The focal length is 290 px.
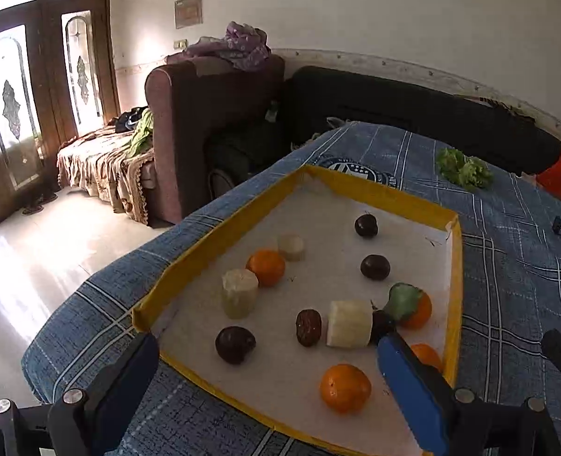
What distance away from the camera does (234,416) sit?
15.6cm

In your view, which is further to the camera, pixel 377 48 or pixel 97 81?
pixel 97 81

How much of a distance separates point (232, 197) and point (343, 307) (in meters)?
0.233

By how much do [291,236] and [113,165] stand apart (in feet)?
5.405

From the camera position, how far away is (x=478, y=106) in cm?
118.6

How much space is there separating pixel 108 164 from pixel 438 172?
1.770 metres

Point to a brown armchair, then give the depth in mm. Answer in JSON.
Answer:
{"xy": [201, 127], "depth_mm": 1306}

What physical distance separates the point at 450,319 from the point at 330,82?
160.0 centimetres

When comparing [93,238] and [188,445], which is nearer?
[188,445]

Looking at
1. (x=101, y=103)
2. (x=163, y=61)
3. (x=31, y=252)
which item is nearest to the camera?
(x=31, y=252)

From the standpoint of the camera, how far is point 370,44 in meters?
1.439

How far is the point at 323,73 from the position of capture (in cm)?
152.0

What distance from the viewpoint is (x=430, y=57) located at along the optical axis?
1.300 metres

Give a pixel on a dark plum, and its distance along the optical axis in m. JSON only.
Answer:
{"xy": [234, 344], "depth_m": 0.184}

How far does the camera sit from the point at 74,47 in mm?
1877

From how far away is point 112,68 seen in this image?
2.380 meters

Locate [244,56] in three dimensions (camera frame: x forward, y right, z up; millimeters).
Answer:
(1249, -170, 866)

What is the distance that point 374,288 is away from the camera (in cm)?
26.0

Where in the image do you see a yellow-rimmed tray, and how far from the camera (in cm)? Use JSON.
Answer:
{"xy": [454, 267], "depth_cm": 25.4}

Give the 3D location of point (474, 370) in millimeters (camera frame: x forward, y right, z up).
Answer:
(184, 172, -118)
